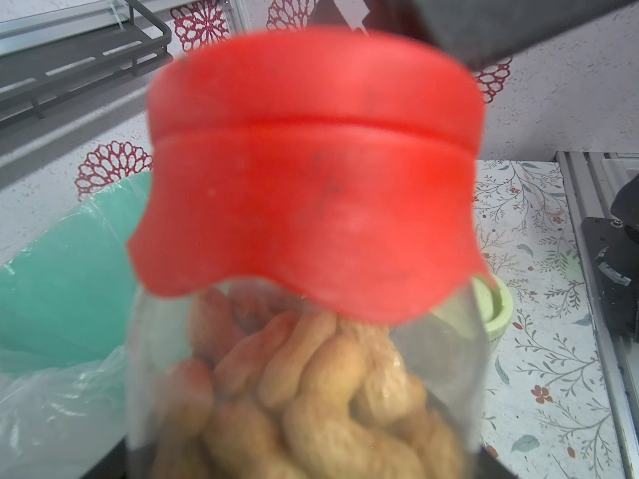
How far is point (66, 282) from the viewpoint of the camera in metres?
0.242

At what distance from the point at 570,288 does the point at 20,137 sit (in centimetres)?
82.5

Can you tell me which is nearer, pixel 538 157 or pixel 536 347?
pixel 536 347

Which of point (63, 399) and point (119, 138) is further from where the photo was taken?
point (119, 138)

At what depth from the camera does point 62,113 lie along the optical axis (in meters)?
0.408

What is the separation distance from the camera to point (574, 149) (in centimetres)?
59.1

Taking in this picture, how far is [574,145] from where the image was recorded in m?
0.586

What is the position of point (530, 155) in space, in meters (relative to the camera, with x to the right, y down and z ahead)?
(0.467, -0.177, 0.624)

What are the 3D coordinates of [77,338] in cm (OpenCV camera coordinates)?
(-23.5, 9.0, 24.6)

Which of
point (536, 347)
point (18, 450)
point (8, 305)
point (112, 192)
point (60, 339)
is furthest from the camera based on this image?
point (536, 347)

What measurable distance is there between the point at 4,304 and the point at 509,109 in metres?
0.817

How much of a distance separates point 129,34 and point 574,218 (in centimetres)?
81.1

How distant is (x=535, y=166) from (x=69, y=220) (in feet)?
2.566

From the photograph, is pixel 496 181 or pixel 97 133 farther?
pixel 496 181

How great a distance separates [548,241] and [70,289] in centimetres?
65.0

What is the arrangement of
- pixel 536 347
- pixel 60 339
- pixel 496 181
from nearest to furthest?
pixel 60 339, pixel 536 347, pixel 496 181

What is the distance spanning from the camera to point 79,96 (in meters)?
0.359

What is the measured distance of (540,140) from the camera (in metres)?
0.601

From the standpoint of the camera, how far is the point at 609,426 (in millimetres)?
300

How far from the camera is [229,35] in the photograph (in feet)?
2.234

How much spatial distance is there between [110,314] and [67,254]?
0.236 feet

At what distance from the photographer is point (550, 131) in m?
0.586

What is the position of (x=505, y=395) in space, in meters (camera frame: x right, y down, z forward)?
(0.213, 0.168, 0.324)
